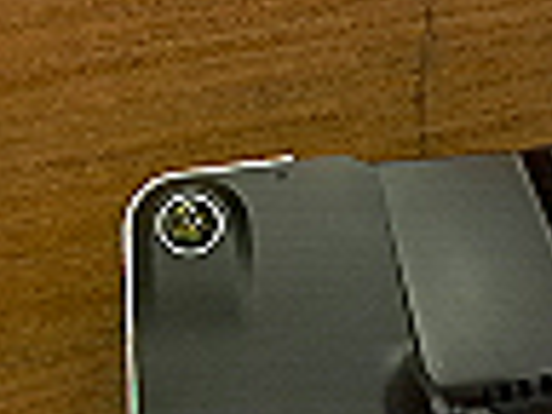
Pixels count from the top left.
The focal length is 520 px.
Prompt: Estimate the distance that separates the point at [336, 106] and the point at [152, 129]. In cm, please. Leave out the unit.
Response: 26.6

Prompt: Range to the point at [198, 250], in cm? Leave out the unit.
Response: 45.8

Prompt: Please determine whether the point at [405, 175] is closer to the camera than the point at [8, 324].
Response: Yes

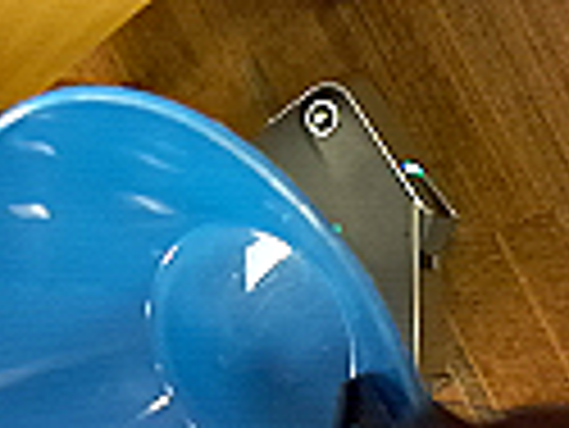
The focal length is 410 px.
Prompt: Estimate the distance that separates the point at [443, 75] and the blue bowl at [125, 261]. In cm, please. Leave out the unit.
Response: 81.6

Prompt: Range to the blue bowl at [125, 261], in cm? Leave out the unit.
Response: 19.4

Prompt: Please determine whether the point at [238, 34] is closer to the camera than the point at [38, 120].
Response: No

